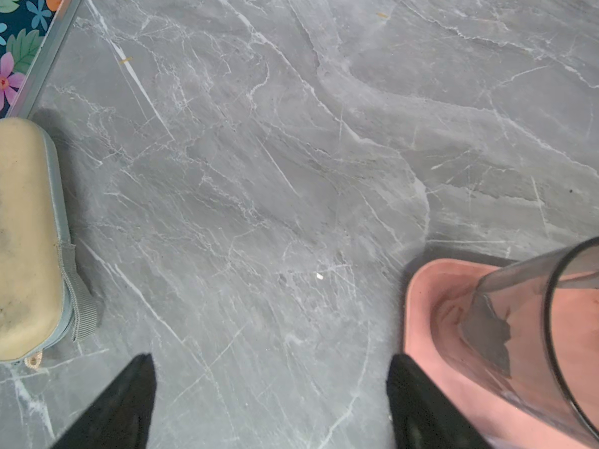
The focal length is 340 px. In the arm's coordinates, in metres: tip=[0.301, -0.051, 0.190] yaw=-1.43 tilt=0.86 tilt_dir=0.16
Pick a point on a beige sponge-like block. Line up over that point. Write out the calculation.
Beige sponge-like block: pixel (13, 290)
Going straight down, the gripper lands at: (275, 348)
Error right in the picture ≈ -0.182 m
Error up in the picture ≈ 0.038 m
Picture right, in the arm's axes = (cos(yaw), sin(yaw)) = (cos(-1.43), sin(-1.43)) = (0.140, -0.990)
Picture up, in the arm's axes = (-sin(yaw), cos(yaw)) = (0.990, 0.140)
Move = error right · picture right + error up · picture up = -0.182 · (0.140, -0.990) + 0.038 · (0.990, 0.140) = (0.012, 0.185) m
New position = tip + move = (0.301, -0.051) + (0.012, 0.185) = (0.313, 0.134) m
Length of the move = √(0.012² + 0.185²) = 0.185 m
Lined up already (within 0.02 m)? 0.185 ≥ 0.02, so no
